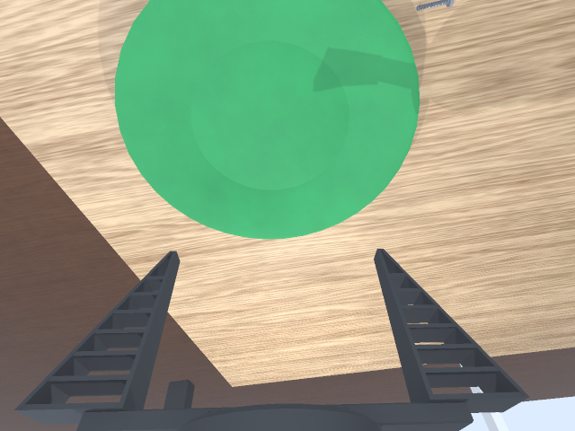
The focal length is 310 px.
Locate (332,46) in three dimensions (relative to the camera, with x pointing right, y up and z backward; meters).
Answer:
(0.032, 0.119, -0.216)

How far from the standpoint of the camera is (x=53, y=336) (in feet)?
6.939

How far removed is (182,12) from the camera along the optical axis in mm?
190

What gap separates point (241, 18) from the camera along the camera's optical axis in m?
0.201

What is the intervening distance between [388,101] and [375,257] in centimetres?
14.2

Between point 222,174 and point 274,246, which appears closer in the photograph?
point 222,174

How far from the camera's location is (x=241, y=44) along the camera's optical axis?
0.709ft

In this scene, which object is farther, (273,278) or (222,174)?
(273,278)

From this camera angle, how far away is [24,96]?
0.779 ft

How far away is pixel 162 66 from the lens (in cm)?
21.5

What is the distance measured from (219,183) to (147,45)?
126mm

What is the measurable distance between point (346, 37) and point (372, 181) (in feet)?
0.403

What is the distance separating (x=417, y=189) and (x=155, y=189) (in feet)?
0.833

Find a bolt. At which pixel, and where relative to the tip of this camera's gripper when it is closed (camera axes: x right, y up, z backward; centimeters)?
(436, 4), offset (10.3, 16.0, -5.4)

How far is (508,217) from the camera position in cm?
35.3

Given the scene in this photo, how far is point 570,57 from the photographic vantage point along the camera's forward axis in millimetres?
237

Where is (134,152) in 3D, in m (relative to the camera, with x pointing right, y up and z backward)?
(-0.123, 0.051, -0.247)

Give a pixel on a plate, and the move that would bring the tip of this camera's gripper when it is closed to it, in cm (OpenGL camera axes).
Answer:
(267, 109), offset (-1.2, 10.5, -9.9)

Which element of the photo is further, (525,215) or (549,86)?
(525,215)
